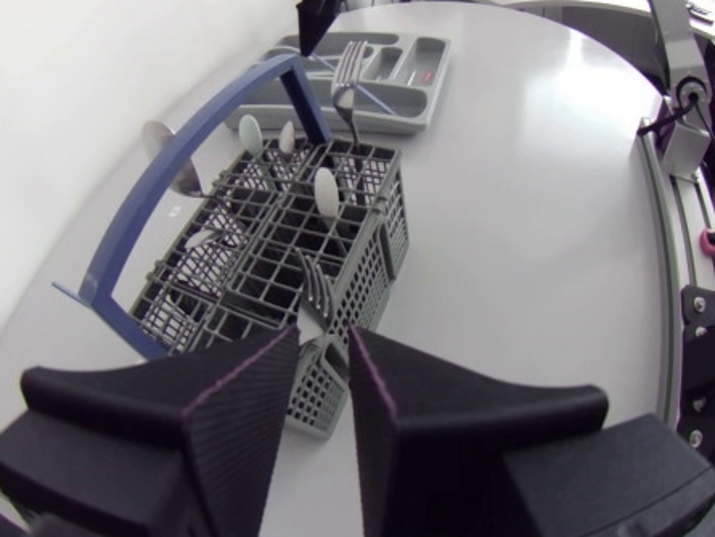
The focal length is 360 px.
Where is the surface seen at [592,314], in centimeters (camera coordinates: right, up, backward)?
(21.8, -4.7, -28.8)

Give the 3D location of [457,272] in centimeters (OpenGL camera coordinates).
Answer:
(9.6, -0.5, -34.2)

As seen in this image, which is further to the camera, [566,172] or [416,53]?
[416,53]

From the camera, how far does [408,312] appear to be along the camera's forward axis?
32.9 cm

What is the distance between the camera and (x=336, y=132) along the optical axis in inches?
19.37

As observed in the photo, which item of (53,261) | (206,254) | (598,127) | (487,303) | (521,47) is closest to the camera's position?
(206,254)

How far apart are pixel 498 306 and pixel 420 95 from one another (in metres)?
0.32

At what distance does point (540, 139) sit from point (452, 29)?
0.41 meters

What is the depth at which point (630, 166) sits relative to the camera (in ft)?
1.20

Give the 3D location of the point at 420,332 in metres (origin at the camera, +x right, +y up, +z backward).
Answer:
(0.056, -0.057, -0.317)

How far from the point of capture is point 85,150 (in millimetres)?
529

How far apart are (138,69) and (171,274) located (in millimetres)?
616

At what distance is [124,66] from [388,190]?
665mm

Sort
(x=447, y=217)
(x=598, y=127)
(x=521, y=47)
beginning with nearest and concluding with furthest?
1. (x=447, y=217)
2. (x=598, y=127)
3. (x=521, y=47)

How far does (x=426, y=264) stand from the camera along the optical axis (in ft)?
1.16

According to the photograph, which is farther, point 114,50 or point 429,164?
point 114,50

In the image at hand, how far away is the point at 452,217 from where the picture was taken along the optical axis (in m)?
0.38

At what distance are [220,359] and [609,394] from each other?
1.040 feet

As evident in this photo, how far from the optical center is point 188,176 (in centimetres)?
19.2

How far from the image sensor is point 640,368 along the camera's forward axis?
0.813ft

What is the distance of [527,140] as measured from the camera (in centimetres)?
42.1

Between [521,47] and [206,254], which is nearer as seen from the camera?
[206,254]
